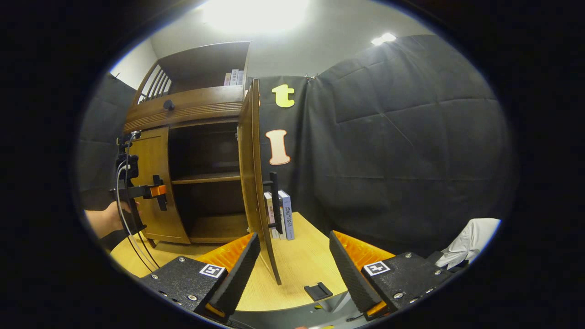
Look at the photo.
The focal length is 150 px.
The tabletop near (301, 260) is how far from the camera (m)? Answer: 0.445 m
Which one is more distant from the lens: the point at (288, 183) or the point at (316, 161)? Answer: the point at (288, 183)
Out of the point at (281, 103) and the point at (345, 67), which is closer in? Answer: the point at (345, 67)
Along the viewing direction, how far away is the point at (219, 134) (m)? Answer: 0.688 m
How far does the point at (386, 226) lie from the point of view of this shot (m)? Answer: 0.532 m
Any idea how far the point at (316, 161) is from the point at (345, 67) (m)? Answer: 0.792 m
